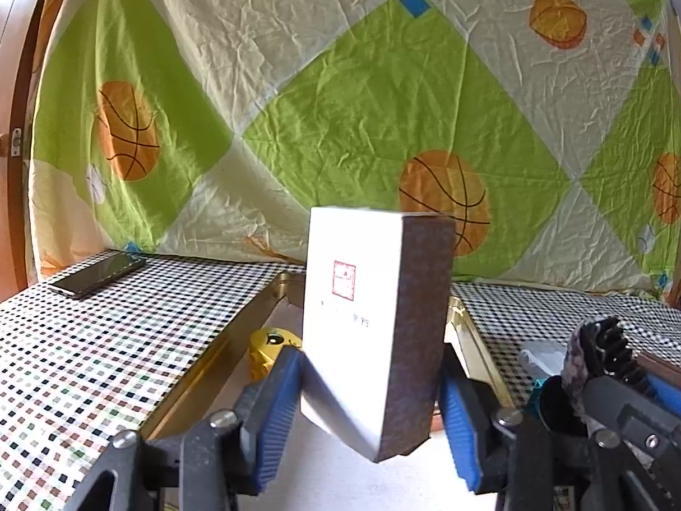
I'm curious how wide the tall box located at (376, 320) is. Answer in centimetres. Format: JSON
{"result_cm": 4}
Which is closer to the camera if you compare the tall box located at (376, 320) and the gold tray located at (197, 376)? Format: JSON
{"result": "tall box"}
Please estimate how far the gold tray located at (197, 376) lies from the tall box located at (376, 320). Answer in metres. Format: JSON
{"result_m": 0.16}
